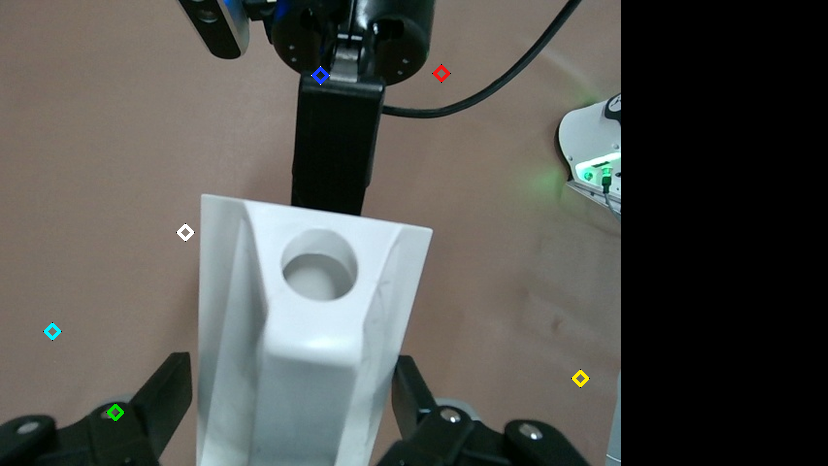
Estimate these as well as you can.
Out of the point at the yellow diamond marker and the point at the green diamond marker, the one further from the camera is the point at the yellow diamond marker.
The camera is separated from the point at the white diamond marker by 53.5 cm.
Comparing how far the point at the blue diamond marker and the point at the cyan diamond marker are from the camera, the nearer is the point at the blue diamond marker.
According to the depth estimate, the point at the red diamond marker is 70.4 cm from the camera.
